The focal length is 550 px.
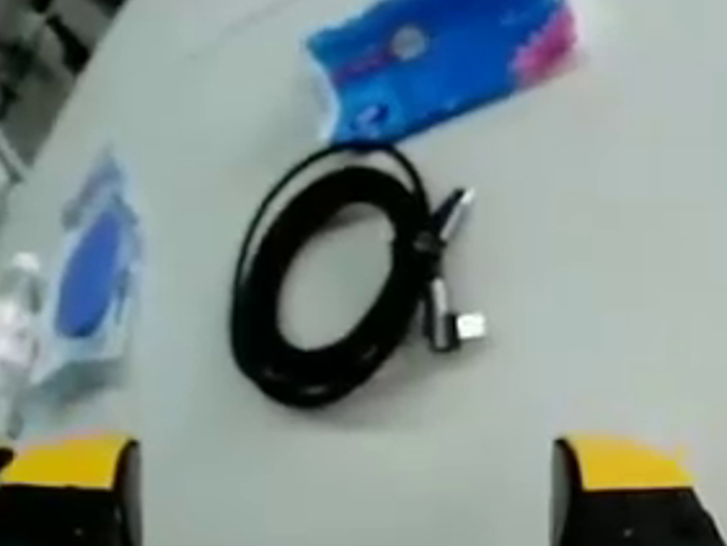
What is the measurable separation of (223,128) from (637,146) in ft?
0.91

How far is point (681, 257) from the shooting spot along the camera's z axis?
0.476 ft

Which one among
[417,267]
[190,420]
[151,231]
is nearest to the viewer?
[417,267]

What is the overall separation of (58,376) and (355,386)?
24.2 centimetres

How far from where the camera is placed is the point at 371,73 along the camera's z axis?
260mm

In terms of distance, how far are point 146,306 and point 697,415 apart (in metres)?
0.29

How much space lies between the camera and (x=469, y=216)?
0.20 meters

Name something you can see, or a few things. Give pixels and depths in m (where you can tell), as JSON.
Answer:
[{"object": "coiled black cable", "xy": [345, 278]}, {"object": "blue tissue pack", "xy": [451, 37], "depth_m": 0.236}, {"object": "blue-item packet", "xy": [89, 280], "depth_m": 0.374}, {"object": "bottle", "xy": [3, 342], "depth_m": 0.363}]

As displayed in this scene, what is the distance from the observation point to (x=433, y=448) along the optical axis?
0.17m

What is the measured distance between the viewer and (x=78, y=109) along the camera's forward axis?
71.2 centimetres

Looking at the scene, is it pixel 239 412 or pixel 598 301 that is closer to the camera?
pixel 598 301

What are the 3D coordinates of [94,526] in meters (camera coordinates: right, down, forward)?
(-0.041, 0.042, 0.073)

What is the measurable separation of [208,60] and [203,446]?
0.35m

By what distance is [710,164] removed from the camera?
0.487ft

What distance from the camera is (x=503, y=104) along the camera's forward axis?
214 millimetres

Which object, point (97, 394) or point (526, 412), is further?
point (97, 394)

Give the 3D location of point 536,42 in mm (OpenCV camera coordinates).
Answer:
(74, -93, 206)

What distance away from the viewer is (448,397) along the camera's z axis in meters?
0.18
